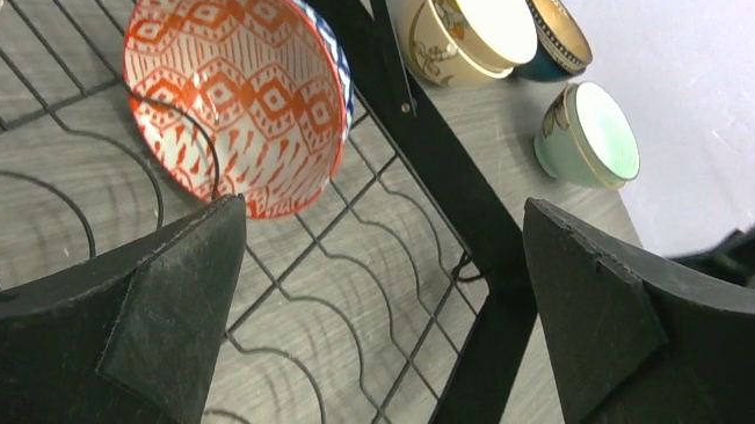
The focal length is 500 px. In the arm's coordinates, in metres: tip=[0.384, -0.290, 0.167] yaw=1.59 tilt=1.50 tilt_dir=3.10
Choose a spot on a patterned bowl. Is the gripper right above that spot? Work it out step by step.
Patterned bowl: at (237, 59)
Where the gripper would land: (186, 315)
Gap right in the image ≈ -0.024 m (measured in the arm's xy plane; from this camera angle, the point appears right of the landing spot)
Gap up in the image ≈ 0.115 m
Image right, in the arm's axes = (cos(yaw), sin(yaw)) = (cos(1.59), sin(1.59)) = (-0.019, 1.000)
Image up, in the arm's axes = (-sin(yaw), cos(yaw)) = (-1.000, -0.019)
Move = gap right · image right + gap up · image up = -0.024 · (-0.019, 1.000) + 0.115 · (-1.000, -0.019) = (-0.115, -0.026) m
New position = tip + move = (0.384, -0.290) + (-0.115, -0.026) = (0.269, -0.316) m
Length of the move = √((-0.115)² + (-0.026)²) = 0.118 m
Lined up (within 0.02 m)? 0.118 ≥ 0.02, so no
